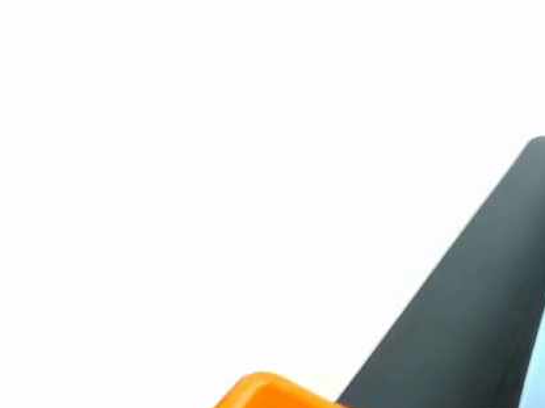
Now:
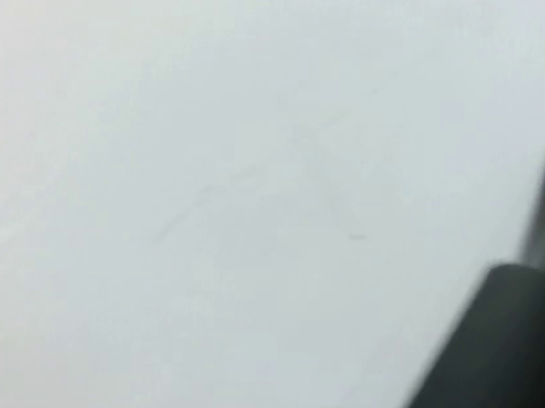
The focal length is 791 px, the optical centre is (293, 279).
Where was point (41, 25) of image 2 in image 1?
out of view
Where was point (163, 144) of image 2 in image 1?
out of view
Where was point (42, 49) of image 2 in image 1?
out of view
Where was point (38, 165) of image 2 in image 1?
out of view
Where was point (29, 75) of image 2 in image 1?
out of view
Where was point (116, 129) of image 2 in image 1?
out of view
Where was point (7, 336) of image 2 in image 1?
out of view
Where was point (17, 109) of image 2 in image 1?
out of view
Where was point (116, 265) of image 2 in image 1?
out of view
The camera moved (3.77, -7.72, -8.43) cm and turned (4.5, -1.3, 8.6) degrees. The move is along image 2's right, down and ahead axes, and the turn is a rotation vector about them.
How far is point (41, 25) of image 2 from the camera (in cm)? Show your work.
In image 1: out of view, so can't triangulate
Depth ≈ 15.7 cm
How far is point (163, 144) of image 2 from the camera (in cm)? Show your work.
In image 1: out of view, so can't triangulate
Depth ≈ 20.8 cm
